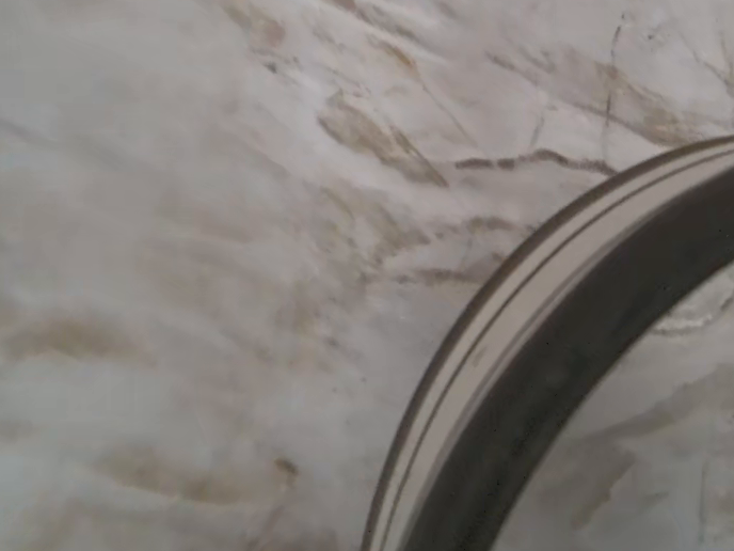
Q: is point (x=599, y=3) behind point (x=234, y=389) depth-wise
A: Yes.
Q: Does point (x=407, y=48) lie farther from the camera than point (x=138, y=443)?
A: Yes.
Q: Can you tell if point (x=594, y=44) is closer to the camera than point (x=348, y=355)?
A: No.
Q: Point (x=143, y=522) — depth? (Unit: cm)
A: 11.3 cm.
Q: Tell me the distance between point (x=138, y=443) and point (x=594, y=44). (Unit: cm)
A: 12.1 cm.
